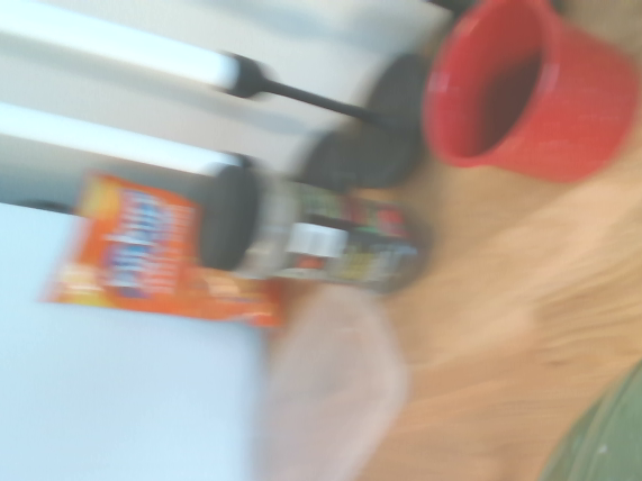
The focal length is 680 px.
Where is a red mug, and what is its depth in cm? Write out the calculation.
Position in the image: (490, 92)
Edges: (432, 72), (636, 104)
Apparent size = √((636 - 432)² + (104 - 72)²) = 206 px
True size ≈ 11.5 cm
Depth = focal length × true size / apparent size = 680 × 11.5 / 206 = 38.0 cm
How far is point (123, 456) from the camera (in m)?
0.580
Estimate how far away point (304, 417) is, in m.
0.584
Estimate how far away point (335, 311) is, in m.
0.573
